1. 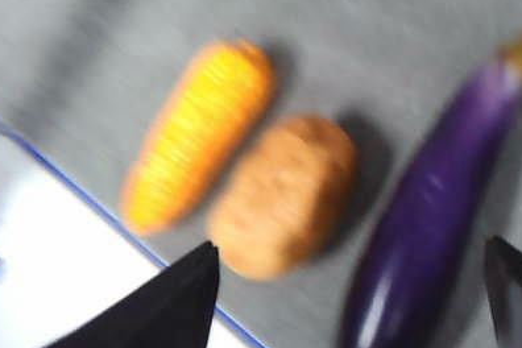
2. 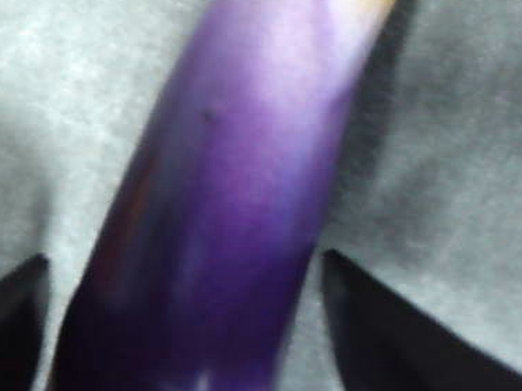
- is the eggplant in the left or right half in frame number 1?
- right
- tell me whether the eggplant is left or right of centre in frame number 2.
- left
